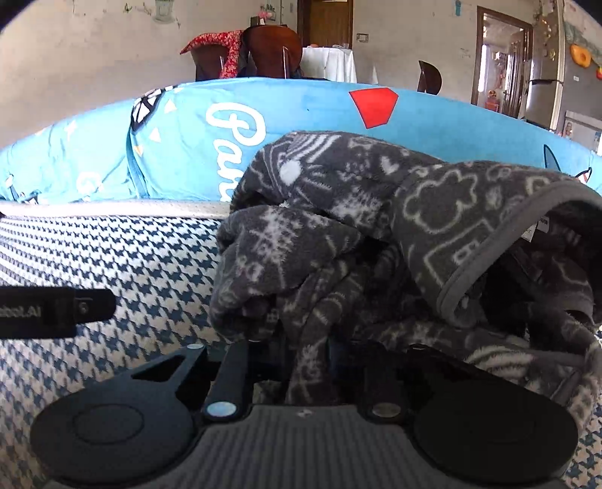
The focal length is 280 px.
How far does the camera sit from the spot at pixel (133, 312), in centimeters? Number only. 22.2
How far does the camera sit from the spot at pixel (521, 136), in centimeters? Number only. 26.8
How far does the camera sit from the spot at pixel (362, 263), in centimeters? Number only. 13.8
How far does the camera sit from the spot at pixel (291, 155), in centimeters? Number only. 16.1
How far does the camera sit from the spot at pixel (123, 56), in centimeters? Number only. 98.4
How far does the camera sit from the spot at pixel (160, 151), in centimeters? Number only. 34.0
